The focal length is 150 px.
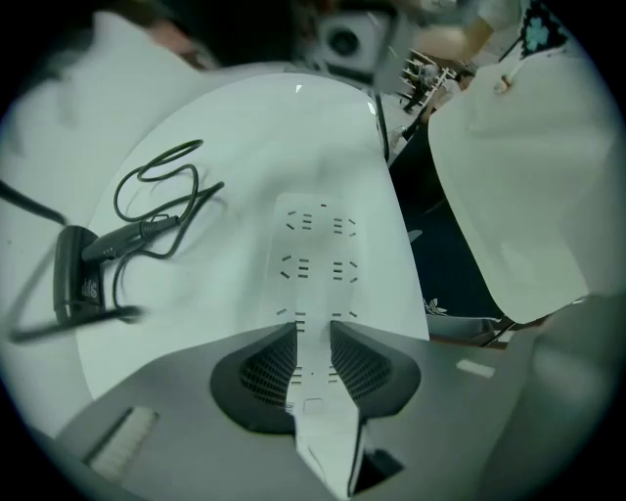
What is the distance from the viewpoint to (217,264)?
0.132 metres

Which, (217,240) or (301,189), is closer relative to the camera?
(217,240)

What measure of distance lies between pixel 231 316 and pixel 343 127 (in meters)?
0.333

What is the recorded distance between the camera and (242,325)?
120 mm

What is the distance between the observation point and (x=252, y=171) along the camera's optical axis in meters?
0.167

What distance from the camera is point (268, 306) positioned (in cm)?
11.2

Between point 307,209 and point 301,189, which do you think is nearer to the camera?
point 307,209

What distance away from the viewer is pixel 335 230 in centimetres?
13.9

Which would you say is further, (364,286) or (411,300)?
(411,300)

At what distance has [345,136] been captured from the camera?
216mm

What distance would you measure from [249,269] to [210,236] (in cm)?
5.8

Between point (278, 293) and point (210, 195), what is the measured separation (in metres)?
0.141

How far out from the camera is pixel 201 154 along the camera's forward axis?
0.545ft

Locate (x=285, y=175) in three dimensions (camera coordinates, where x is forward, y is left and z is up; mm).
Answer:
(172, 35, 93)

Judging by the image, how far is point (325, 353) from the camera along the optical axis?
0.107 m

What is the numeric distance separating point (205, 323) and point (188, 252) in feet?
0.246

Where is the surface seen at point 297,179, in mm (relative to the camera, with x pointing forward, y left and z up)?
(173, 18, 87)

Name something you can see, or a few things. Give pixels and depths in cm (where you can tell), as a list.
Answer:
- dryer [77, 279]
- white power strip [319, 255]: 13.0 cm
